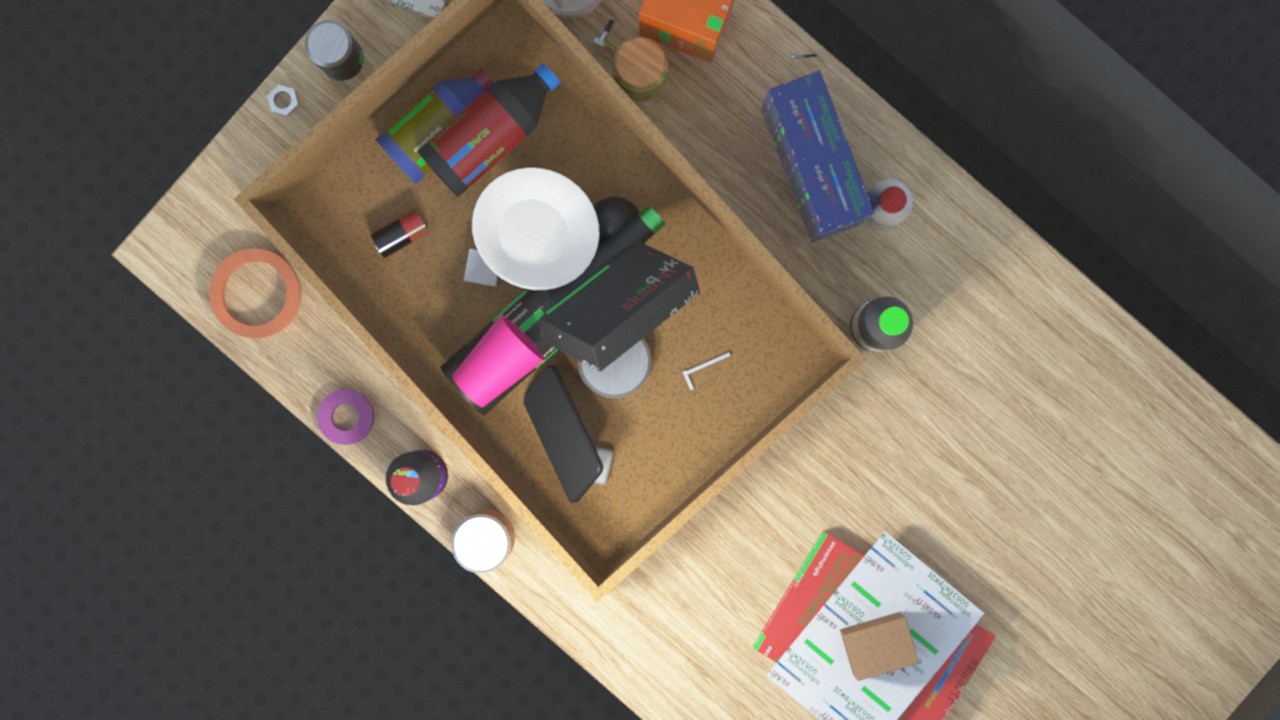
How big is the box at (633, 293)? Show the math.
Actual span: about 16.7 cm
Edges: (562, 351), (677, 259)
Span in the image = sqrt((677 - 562)^2 + (351 - 259)^2) = 147 px
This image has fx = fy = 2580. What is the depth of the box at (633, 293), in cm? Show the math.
Depth = focal length * actual span / span in the image = 2580 * 16.7 / 147 = 293.1 cm
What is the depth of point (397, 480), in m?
2.782
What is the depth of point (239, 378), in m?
3.692
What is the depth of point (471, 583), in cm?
368.8
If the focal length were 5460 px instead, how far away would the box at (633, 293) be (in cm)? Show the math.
Depth = focal length * actual span / span in the image = 5460 * 16.7 / 147 = 620.3 cm
